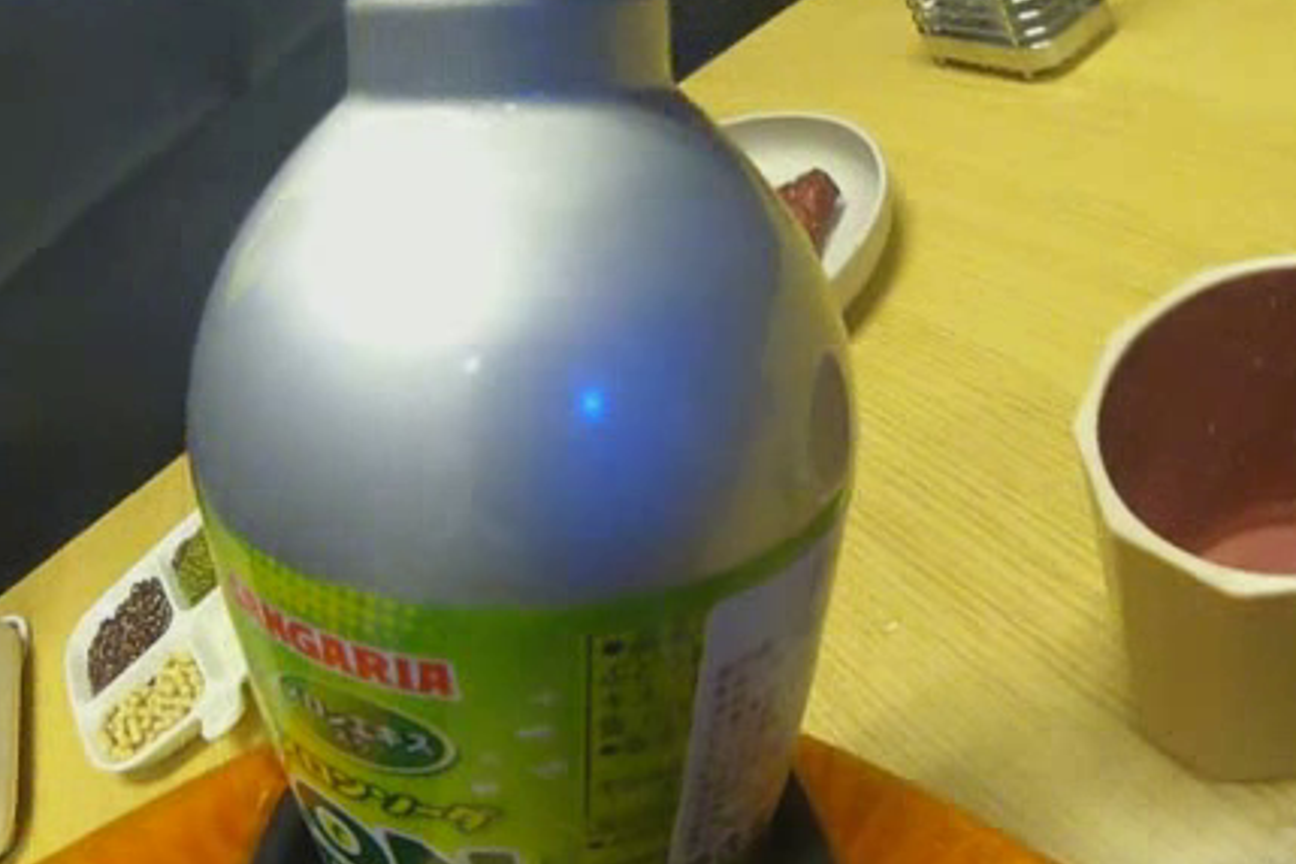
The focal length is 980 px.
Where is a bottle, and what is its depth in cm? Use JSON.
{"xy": [512, 400], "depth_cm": 7.2}
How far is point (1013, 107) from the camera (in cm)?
44.3
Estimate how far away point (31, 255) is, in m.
0.59
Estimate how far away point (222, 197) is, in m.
0.63
